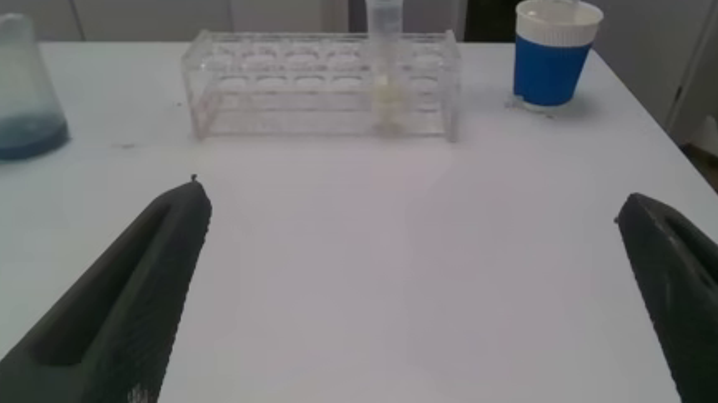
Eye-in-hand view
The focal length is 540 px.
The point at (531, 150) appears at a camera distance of 474 millimetres.
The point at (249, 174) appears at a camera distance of 449 millimetres.
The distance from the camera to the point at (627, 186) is 426 millimetres.
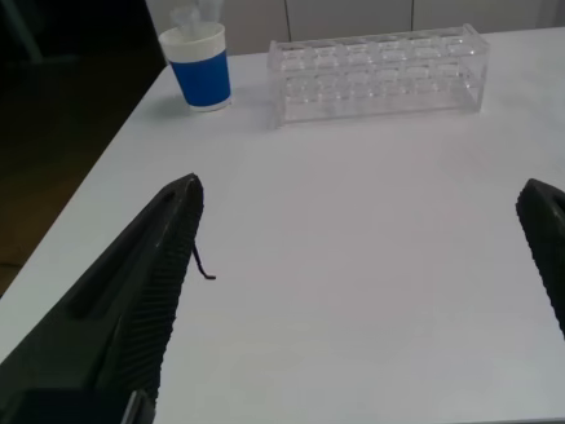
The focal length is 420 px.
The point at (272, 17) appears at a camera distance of 1307 millimetres.
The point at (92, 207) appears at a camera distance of 420 millimetres.
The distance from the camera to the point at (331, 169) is 409 millimetres.
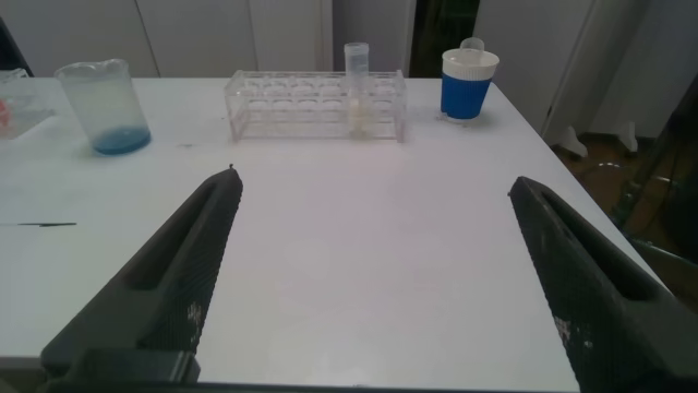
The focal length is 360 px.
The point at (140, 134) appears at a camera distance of 476 millimetres.
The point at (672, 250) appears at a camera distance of 1267 millimetres.
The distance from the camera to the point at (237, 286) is 306 millimetres.
